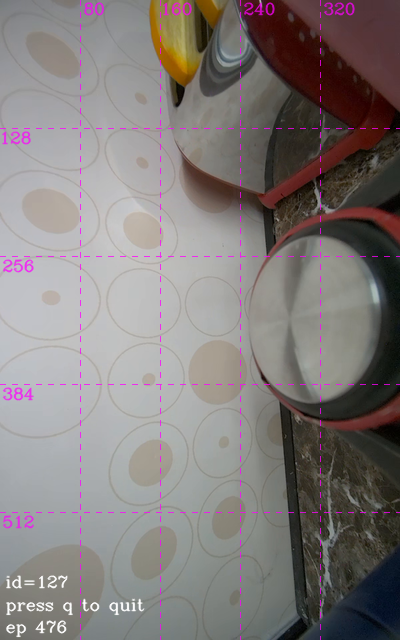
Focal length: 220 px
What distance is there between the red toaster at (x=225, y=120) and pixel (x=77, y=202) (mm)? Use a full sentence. From the red toaster at (x=225, y=120) to pixel (x=77, y=202) it is 198 millimeters.
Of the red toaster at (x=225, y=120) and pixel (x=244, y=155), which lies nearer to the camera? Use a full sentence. Comparing how far the red toaster at (x=225, y=120) and pixel (x=244, y=155) are from the camera, the nearer is the red toaster at (x=225, y=120).
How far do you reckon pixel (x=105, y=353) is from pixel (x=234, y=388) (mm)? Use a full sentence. Measured point to point, pixel (x=105, y=353) and pixel (x=234, y=388) are 206 millimeters apart.
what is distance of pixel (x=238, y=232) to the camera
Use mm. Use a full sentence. Judging by eye, pixel (x=238, y=232) is 428 millimeters from the camera.
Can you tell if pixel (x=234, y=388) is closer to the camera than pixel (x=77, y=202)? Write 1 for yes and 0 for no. 0
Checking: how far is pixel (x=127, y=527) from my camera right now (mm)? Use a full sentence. The estimated depth of pixel (x=127, y=527) from the camera is 282 millimeters.
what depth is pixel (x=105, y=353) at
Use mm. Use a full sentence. The z-distance from the camera to pixel (x=105, y=353) is 296 millimeters.
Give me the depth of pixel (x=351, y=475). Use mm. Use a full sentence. The scene depth at pixel (x=351, y=475) is 290 millimeters.
